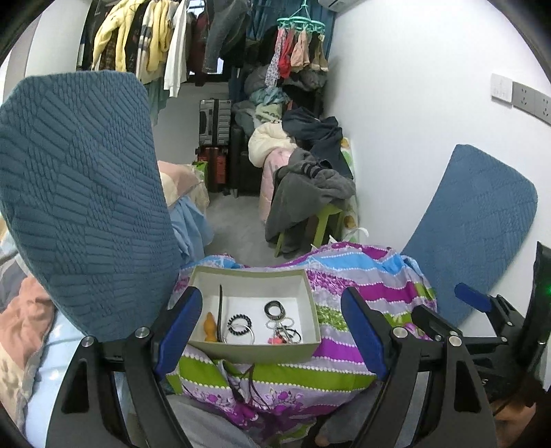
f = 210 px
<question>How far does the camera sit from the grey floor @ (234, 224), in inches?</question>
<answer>around 60 in</answer>
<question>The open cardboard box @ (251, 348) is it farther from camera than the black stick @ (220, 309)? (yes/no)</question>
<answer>no</answer>
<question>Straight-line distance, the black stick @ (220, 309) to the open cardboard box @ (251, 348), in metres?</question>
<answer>around 0.14 m</answer>
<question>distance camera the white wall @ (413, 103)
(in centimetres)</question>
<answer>around 59 cm</answer>
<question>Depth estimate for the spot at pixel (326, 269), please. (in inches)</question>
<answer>around 23 in</answer>
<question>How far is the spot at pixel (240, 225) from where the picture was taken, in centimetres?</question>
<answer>around 152 cm</answer>
